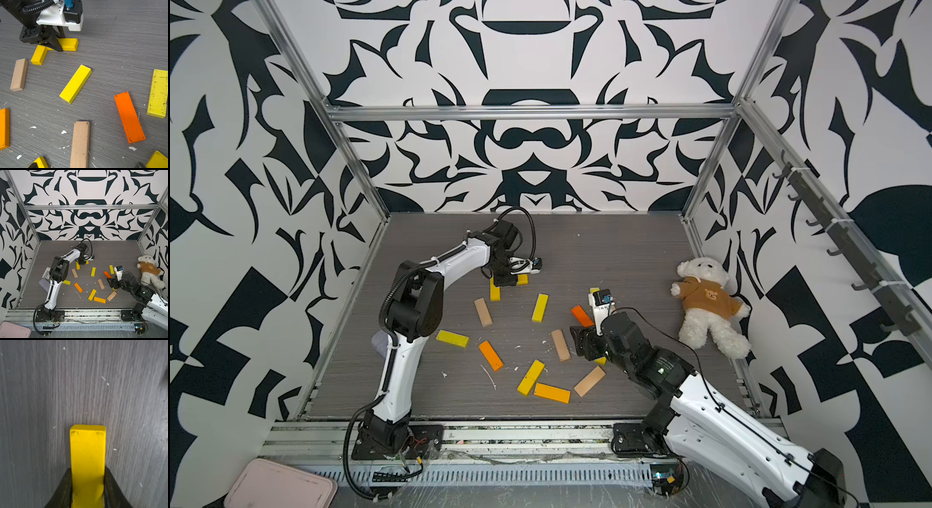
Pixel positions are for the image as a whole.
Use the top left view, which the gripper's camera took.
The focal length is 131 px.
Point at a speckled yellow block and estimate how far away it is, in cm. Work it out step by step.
Position in the image: (158, 93)
Edges: (155, 116), (162, 70)
Span in pixels = √((162 − 155)² + (116 − 70)²) = 47 px
Actual span ≈ 8.9 cm
Distance = focal length × actual span ÷ span in pixels = 131 × 8.9 ÷ 47 = 24.8 cm
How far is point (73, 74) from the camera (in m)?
0.327
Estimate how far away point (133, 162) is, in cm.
22.1
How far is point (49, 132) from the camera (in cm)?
28.0
